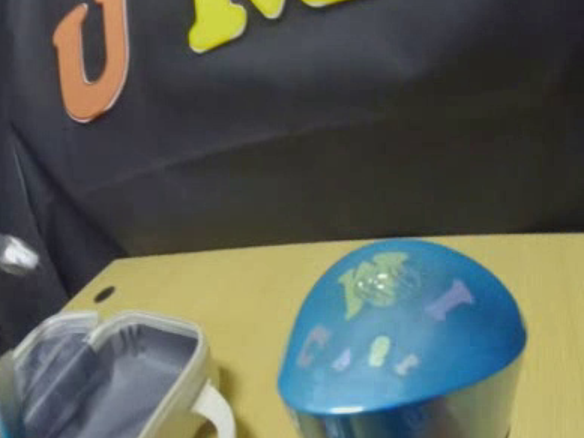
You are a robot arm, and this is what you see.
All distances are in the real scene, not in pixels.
Measured point to point, the spot at pixel (362, 155) and the spot at pixel (81, 417) are 21 inches apart.
As the crow flies, the spot at pixel (185, 396) to the spot at pixel (122, 326) is 8 inches.
The camera's distance to the spot at pixel (182, 246) is greater than its distance to the spot at pixel (80, 428) by 19 inches.
Along the camera's viewing axis, the spot at pixel (122, 326) is 22 inches out.
When the spot at pixel (362, 155) and the spot at pixel (185, 396) are compared by camera distance, the farther is the spot at pixel (362, 155).
Comparing how far the spot at pixel (273, 210) and the spot at pixel (81, 417) are from the camera, the nearer is the spot at pixel (81, 417).
The straight-line distance between the spot at pixel (273, 210) and the spot at pixel (80, 428) is 19 inches.
